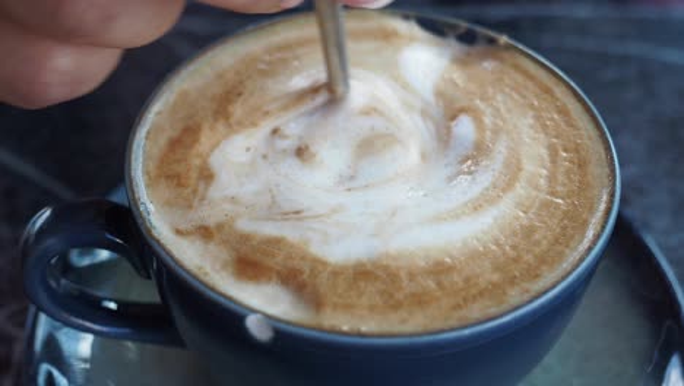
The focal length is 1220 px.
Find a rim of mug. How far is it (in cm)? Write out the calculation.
Pixel: (376, 339)
Edge pixels: (126, 177), (604, 247)
Span in the image = √((604 - 126)² + (247 - 177)²) = 483 px
Physical span ≈ 8.9 cm
Depth = focal length · physical span / span in the image = 1220 · 8.9 / 483 = 22.5 cm
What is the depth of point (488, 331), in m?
0.223
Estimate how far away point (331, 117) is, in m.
0.268
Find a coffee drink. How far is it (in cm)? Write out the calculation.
Pixel: (374, 179)
Edge pixels: (142, 165), (611, 192)
Span in the image = √((611 - 142)² + (192 - 165)²) = 470 px
Physical span ≈ 9.7 cm
Depth = focal length · physical span / span in the image = 1220 · 9.7 / 470 = 25.2 cm
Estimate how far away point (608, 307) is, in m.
0.285
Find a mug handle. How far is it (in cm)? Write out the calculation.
Pixel: (78, 300)
Edge pixels: (40, 212), (176, 345)
Span in the image = √((176 - 40)² + (345 - 212)²) = 190 px
Physical span ≈ 3.9 cm
Depth = focal length · physical span / span in the image = 1220 · 3.9 / 190 = 25.0 cm
